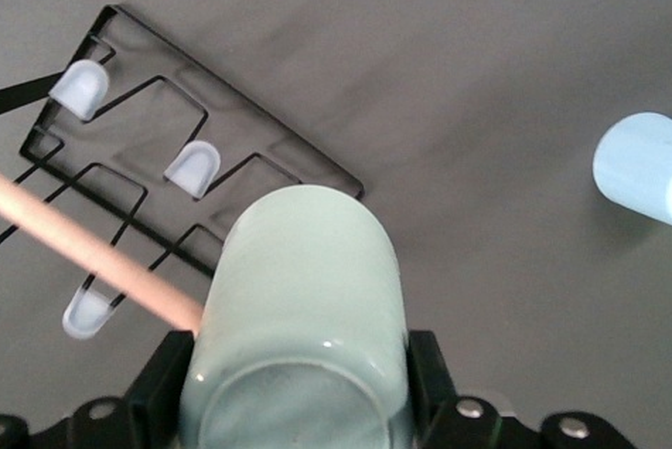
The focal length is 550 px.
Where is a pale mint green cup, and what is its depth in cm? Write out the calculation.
Location: (297, 410)
Edge pixels: (195, 347), (405, 347)
Span in pixels = 405 − 195 = 210 px
Physical span ≈ 5.3 cm
Depth = focal length × physical span / span in pixels = 550 × 5.3 / 210 = 13.9 cm
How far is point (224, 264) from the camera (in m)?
0.180
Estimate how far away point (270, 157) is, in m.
0.415
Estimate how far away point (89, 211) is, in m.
0.417
